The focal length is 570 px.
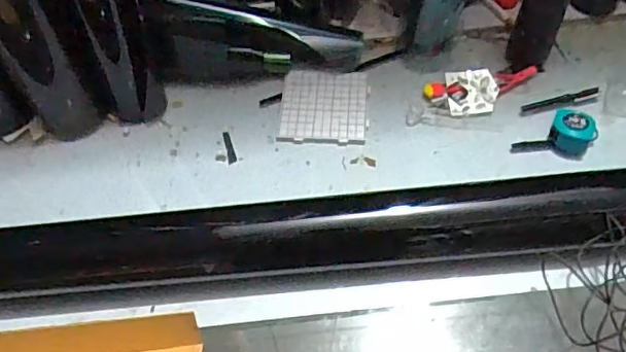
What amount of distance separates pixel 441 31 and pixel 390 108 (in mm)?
169

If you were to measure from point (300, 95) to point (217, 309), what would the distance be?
38.6cm

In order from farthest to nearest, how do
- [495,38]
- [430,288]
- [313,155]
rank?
[495,38]
[313,155]
[430,288]

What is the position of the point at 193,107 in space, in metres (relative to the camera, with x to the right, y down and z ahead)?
(-0.208, -0.119, 0.993)

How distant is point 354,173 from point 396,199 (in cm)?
8.0

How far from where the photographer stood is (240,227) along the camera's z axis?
89.3 cm

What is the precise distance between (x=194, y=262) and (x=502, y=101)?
57.3cm

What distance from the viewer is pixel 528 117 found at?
0.95m

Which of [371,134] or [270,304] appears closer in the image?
[270,304]

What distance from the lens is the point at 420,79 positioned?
3.309ft

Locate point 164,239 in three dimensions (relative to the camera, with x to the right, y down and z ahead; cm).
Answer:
(-22.9, 9.8, 88.2)

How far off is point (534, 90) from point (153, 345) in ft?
2.38

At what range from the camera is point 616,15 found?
1061 mm

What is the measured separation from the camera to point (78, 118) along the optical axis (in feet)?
3.18

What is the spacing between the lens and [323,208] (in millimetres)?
909

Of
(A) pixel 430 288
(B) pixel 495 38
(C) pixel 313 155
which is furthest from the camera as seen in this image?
(B) pixel 495 38

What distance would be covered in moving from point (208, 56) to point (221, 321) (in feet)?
1.46

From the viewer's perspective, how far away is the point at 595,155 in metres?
0.91

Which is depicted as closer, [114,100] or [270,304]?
[270,304]

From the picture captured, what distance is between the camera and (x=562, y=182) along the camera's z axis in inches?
35.63

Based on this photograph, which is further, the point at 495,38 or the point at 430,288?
the point at 495,38

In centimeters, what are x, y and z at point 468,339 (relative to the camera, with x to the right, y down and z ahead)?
(21.1, 22.1, 77.4)

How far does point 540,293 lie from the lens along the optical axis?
0.78 m
